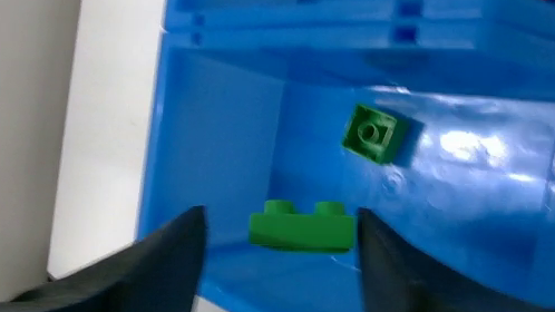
- Should a stitched panorama frame go on the right or left edge to reveal more space on the green lego @ (373, 137)'s side of the gripper?
= right
- Was the camera aimed too far right to have the green lego @ (373, 137) centred?
= no
